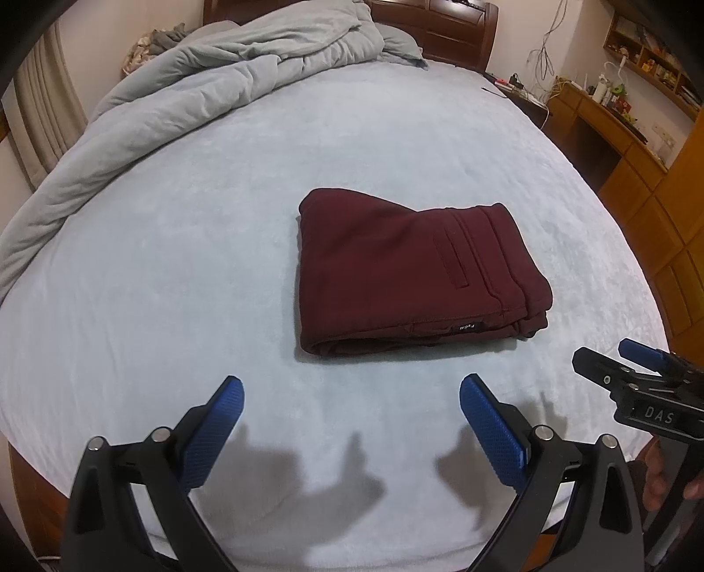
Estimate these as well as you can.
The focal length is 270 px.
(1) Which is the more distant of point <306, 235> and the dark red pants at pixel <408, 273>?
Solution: point <306, 235>
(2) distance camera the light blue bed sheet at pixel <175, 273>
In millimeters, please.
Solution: approximately 295 millimeters
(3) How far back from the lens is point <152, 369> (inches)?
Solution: approximately 9.1 inches
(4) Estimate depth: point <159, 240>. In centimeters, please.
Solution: approximately 31.7 centimeters
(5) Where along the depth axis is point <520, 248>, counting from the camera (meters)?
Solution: approximately 0.281 meters
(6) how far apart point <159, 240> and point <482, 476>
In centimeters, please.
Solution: approximately 50.1 centimeters
